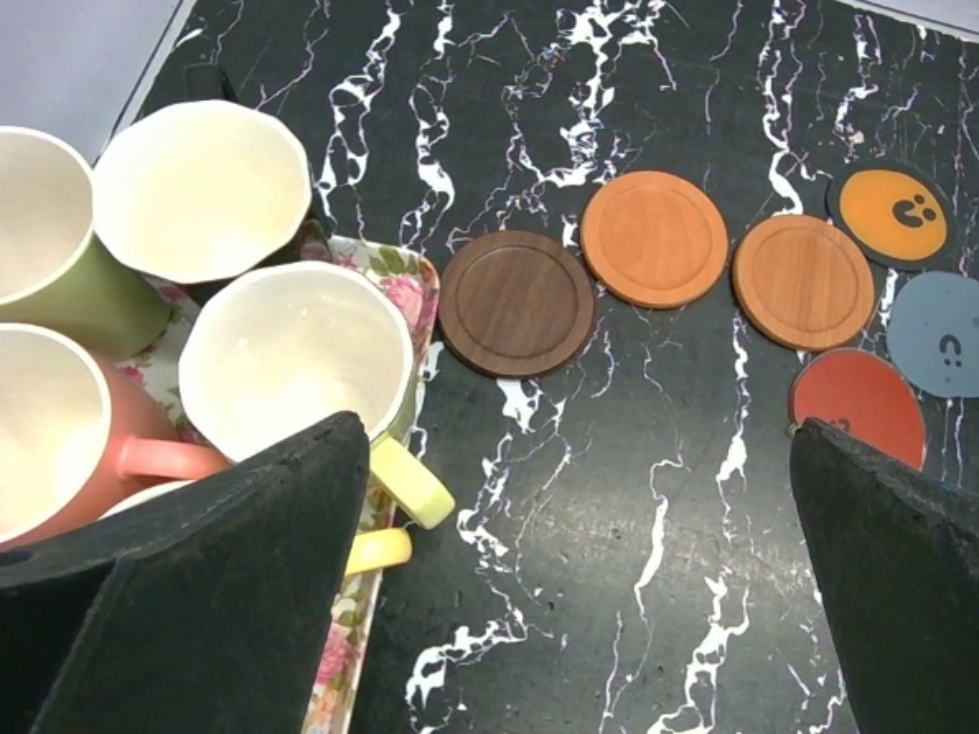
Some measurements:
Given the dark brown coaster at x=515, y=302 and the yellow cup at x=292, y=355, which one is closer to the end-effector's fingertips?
yellow cup
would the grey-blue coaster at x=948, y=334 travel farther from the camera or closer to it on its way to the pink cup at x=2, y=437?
closer
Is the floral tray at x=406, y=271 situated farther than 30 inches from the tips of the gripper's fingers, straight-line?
no
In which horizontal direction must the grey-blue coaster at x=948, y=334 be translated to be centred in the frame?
left
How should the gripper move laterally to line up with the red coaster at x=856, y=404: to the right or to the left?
right
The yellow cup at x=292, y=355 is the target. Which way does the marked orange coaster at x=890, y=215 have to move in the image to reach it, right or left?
left
